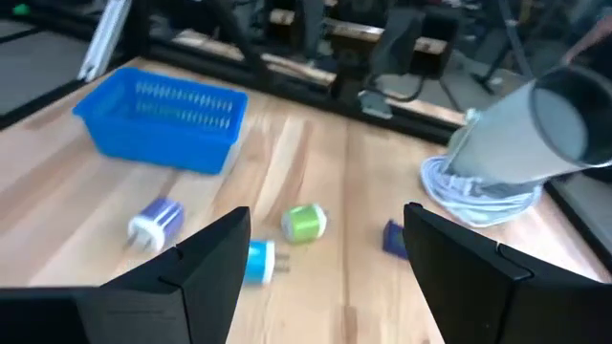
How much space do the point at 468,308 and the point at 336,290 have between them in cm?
21.7

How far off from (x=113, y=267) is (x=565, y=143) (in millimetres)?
464

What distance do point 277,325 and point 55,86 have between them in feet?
1.350

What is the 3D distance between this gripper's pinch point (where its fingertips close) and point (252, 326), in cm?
16.8

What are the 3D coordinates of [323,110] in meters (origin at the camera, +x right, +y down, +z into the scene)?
(0.033, -0.103, 0.536)

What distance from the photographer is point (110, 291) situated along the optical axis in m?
0.040

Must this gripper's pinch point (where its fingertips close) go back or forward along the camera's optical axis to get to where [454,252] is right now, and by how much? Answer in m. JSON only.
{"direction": "back", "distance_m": 0.033}

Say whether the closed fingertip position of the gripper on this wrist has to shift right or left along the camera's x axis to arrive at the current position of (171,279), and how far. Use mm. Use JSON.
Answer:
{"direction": "left", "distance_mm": 36}

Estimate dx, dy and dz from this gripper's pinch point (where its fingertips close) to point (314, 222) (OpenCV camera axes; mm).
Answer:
(-1, 30, 186)

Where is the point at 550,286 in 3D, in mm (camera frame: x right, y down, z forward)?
(44, 21, 55)

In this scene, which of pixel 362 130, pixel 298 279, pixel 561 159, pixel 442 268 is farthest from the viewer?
pixel 362 130

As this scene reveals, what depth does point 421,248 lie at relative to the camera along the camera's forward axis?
0.304 feet

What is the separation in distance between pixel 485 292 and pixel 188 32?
69.4cm

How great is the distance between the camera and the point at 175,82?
0.380 m

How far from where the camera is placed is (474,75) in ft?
13.734

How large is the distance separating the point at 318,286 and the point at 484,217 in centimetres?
25.0

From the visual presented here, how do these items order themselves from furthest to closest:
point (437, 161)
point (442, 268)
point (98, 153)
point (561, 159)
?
point (437, 161)
point (98, 153)
point (561, 159)
point (442, 268)

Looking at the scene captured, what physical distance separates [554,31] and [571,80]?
4.765 metres

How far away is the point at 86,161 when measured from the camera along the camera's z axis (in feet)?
1.043

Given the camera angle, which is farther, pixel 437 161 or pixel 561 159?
pixel 437 161

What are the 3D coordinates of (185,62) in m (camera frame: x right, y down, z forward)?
(-0.196, -0.178, 0.515)

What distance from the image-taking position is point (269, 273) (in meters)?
0.250

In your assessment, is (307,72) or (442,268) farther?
(307,72)

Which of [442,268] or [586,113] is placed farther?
[586,113]

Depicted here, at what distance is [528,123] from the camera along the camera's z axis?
30.5 centimetres

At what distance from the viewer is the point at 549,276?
59 mm

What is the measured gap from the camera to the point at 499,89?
3961mm
